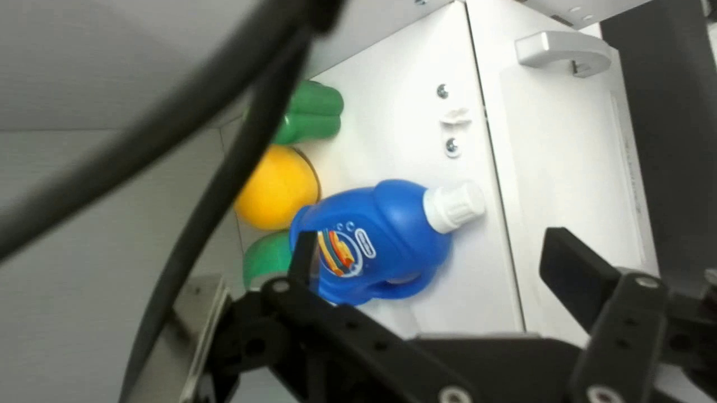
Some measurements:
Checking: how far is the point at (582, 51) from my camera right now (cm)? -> About 26 cm.
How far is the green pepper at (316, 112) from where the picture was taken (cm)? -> About 27 cm.
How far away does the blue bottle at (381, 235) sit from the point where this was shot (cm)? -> About 22 cm.
